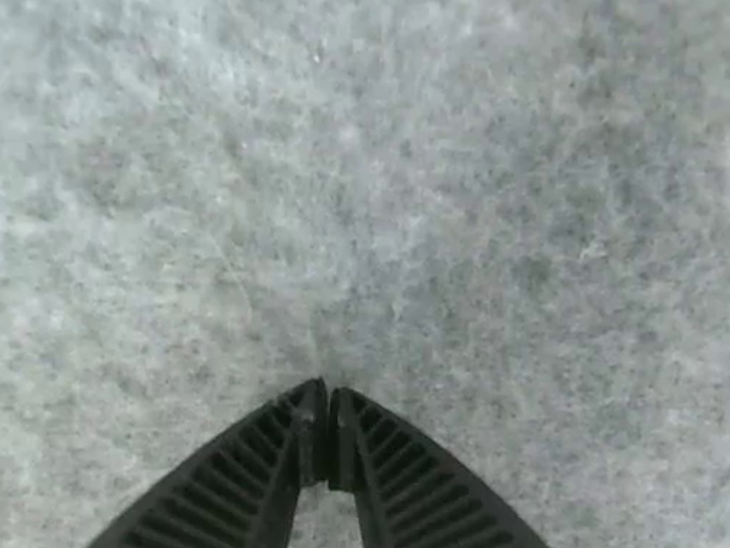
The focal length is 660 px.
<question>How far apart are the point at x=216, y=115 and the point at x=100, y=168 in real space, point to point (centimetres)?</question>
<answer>~2.2 cm</answer>
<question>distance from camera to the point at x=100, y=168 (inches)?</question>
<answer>~4.4 in</answer>
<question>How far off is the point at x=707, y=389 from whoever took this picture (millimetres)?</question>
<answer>~130 mm</answer>
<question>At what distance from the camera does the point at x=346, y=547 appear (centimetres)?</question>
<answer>~12.6 cm</answer>
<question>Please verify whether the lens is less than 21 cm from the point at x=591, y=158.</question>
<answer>yes</answer>
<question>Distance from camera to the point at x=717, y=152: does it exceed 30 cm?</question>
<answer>no</answer>
